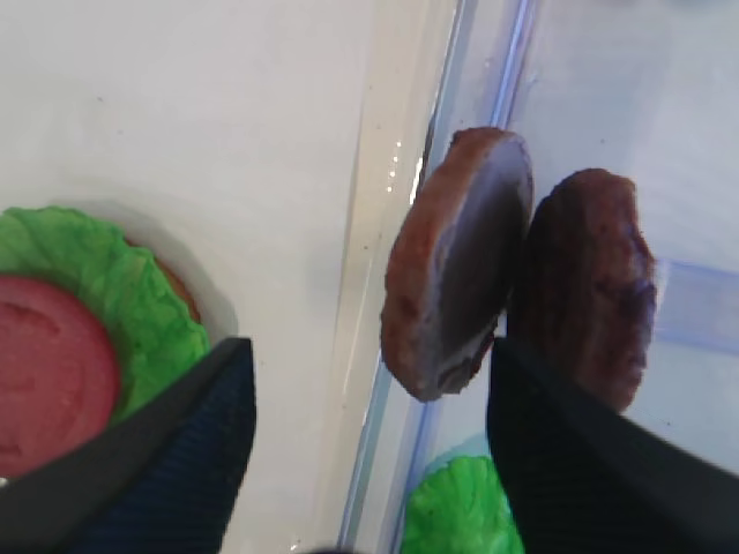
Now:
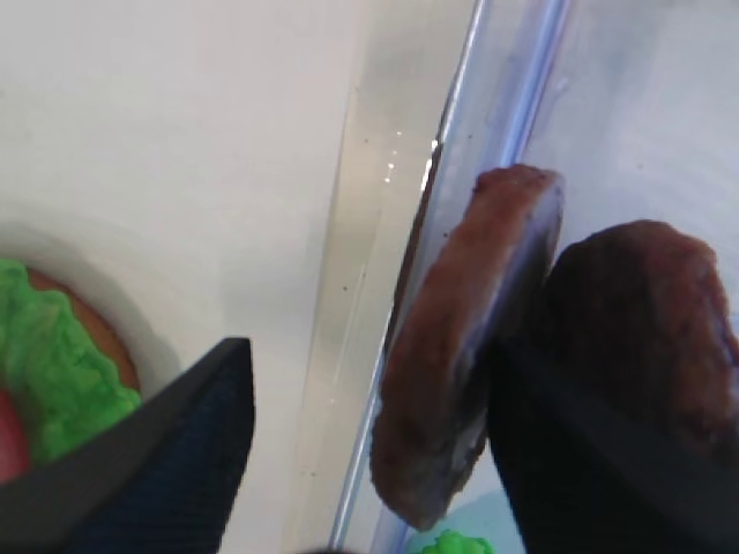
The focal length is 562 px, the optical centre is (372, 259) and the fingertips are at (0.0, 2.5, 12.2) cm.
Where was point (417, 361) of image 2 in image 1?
[408, 254]
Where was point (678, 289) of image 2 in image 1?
[600, 205]
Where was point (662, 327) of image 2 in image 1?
[589, 232]
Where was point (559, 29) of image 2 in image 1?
[527, 34]
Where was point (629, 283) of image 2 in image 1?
[575, 213]
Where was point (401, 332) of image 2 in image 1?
[398, 238]
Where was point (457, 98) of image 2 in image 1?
[447, 91]
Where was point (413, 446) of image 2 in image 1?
[408, 316]
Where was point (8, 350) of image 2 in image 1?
[106, 294]
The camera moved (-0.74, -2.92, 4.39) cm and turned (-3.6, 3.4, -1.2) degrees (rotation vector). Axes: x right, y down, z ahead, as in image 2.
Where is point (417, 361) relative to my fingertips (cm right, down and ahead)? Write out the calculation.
Match in image 1: (408, 254)
Lens distortion: small
With the camera's turn undone = (408, 254) rotated by (3.6, -3.4, 1.2) degrees = (375, 219)
Disparity in y = 219 - 361 = -142 px
Pixels from centre = 219 - 259 = -40 px
Depth = (focal length * move down - pixels from centre * move ahead) / disparity = (562 * (-2.92) - (-40) * 4.39) / (-142) = (-1641.04 - (-175.6)) / (-142) = -1465.44 / (-142) = 10.3 cm
Right of the camera = (x - centre x) * depth / focal length = (417 - 372) * 10.3 / 562 = 0.8 cm
Down from the camera = (y - centre y) * depth / focal length = (361 - 259) * 10.3 / 562 = 1.9 cm
Offset = (right, down, depth) - fingertips = (0.8, 1.9, 10.3) - (0.0, 2.5, 12.2) = (0.8, -0.6, -1.9) cm
Would the fingertips close on that exact spot? maybe
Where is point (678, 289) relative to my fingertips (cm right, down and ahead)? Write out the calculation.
Match in image 1: (600, 205)
Lens distortion: small
With the camera's turn undone = (600, 205) rotated by (3.6, -3.4, 1.2) degrees = (565, 175)
Disparity in y = 175 - 289 = -114 px
Pixels from centre = 175 - 259 = -84 px
Depth = (focal length * move down - pixels from centre * move ahead) / disparity = (562 * (-2.92) - (-84) * 4.39) / (-114) = (-1641.04 - (-368.76)) / (-114) = -1272.28 / (-114) = 11.2 cm
Right of the camera = (x - centre x) * depth / focal length = (678 - 372) * 11.2 / 562 = 6.1 cm
Down from the camera = (y - centre y) * depth / focal length = (289 - 259) * 11.2 / 562 = 0.6 cm
Offset = (right, down, depth) - fingertips = (6.1, 0.6, 11.2) - (0.0, 2.5, 12.2) = (6.1, -1.9, -1.0) cm
Would the fingertips close on that exact spot? no
